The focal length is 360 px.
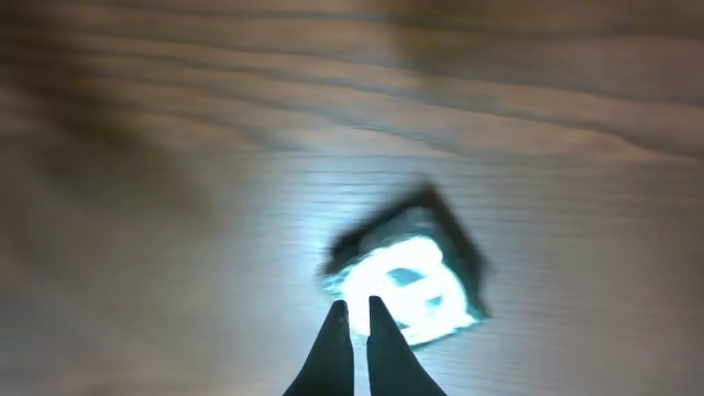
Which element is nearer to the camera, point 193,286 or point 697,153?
point 697,153

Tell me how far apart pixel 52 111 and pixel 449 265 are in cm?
23.3

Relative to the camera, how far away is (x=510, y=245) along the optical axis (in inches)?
7.20

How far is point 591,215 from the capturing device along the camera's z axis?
170 mm

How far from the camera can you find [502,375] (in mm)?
214

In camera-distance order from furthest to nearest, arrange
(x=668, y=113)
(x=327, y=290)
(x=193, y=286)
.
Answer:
1. (x=193, y=286)
2. (x=327, y=290)
3. (x=668, y=113)

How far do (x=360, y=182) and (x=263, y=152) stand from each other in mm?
53

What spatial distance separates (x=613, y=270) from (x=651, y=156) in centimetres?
5.9

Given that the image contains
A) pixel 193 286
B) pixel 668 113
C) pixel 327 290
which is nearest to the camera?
pixel 668 113

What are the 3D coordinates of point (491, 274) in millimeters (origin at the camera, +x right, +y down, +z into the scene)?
(76, 42, 191)

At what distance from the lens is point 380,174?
18.0 cm

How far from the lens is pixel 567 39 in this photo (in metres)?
0.146

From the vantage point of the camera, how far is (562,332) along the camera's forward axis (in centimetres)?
19.7

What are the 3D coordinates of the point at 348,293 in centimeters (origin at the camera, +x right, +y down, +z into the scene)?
(0.0, 5.4, 20.1)

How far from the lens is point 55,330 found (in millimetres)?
266

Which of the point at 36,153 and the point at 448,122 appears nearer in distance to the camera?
the point at 448,122

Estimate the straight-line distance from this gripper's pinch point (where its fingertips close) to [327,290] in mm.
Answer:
115

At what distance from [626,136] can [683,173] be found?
0.031 meters

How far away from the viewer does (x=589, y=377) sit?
205mm

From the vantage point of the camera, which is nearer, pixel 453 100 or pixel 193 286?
pixel 453 100

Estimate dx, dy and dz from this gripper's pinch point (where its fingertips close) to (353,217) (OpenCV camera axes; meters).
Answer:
(0.003, -0.024, 0.097)

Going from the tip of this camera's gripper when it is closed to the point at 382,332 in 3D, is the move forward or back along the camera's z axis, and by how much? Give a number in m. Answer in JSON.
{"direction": "back", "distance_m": 0.022}

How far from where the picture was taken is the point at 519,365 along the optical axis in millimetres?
209

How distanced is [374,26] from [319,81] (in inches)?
1.36

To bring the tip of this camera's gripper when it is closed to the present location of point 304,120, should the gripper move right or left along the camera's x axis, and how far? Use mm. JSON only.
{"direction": "left", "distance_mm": 22}

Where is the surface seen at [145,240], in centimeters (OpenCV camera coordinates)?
(-12.6, 2.7, 22.0)

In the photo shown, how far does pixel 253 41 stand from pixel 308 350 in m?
0.186
